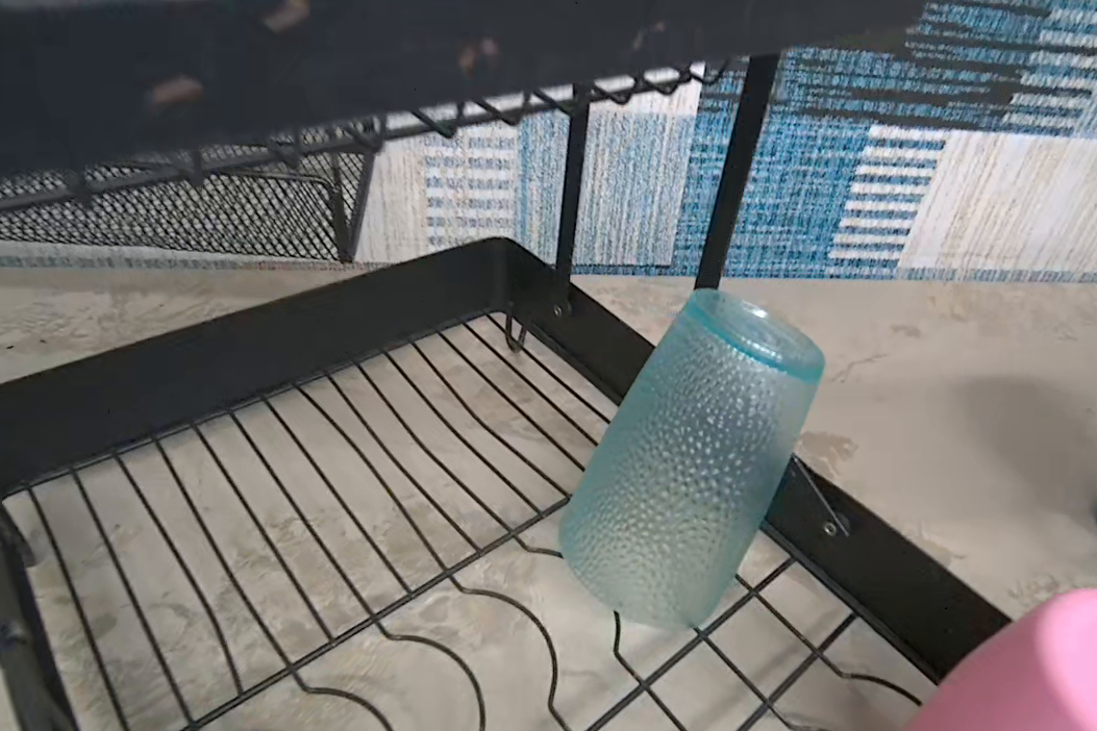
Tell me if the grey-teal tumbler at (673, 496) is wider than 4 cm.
Yep.
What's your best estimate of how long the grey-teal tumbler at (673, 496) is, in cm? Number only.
13.4
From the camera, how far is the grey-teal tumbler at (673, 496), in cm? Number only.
28.5
